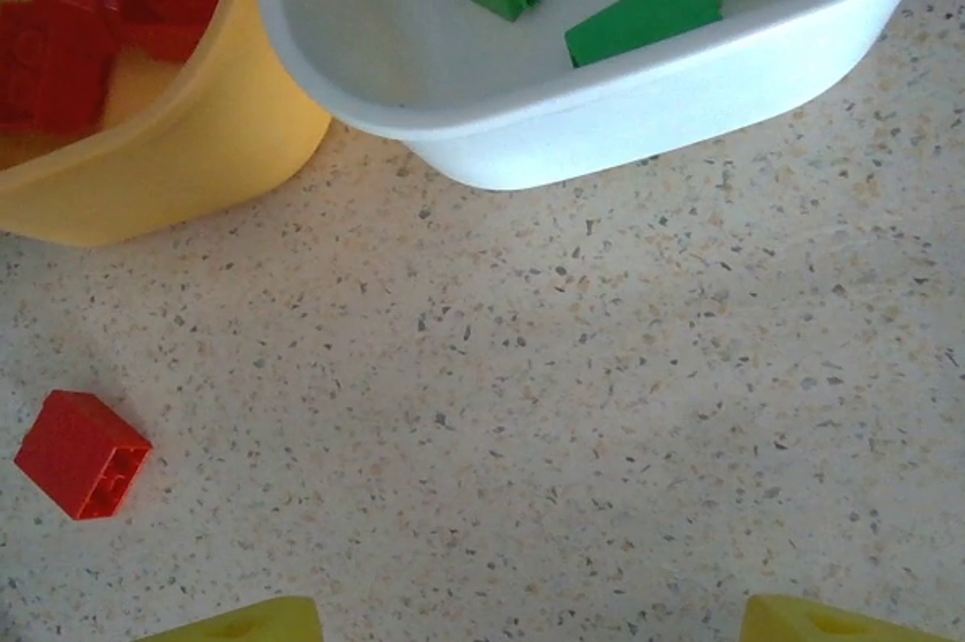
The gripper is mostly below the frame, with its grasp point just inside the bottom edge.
Query: Operator question: how far should I jog the arm left/right and up/down to center on the white container near x=615, y=111? Give it in metres.
Result: Right 0.020 metres / up 0.066 metres.
Query: How far does the red lego near x=81, y=453 sit from the gripper fingertips? Give it in metres.
Result: Roughly 0.201 metres.
Query: How far forward is the white container near x=615, y=111, measured from the fingertips along where the gripper points? Give it in metres.
Result: Roughly 0.087 metres.
